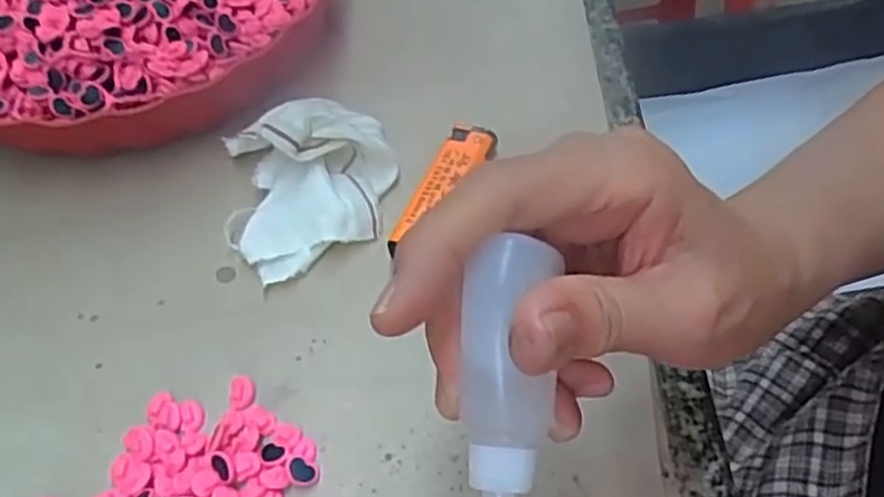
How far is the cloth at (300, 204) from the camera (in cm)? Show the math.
Edge pixels: (294, 99), (293, 279)
Actual size ≈ 8.2 cm
Size in the image = √((294 - 293)² + (279 - 99)²) = 180 px
Focal length ≈ 760 px
Depth = focal length × actual size / size in the image = 760 × 8.2 / 180 = 34.6 cm
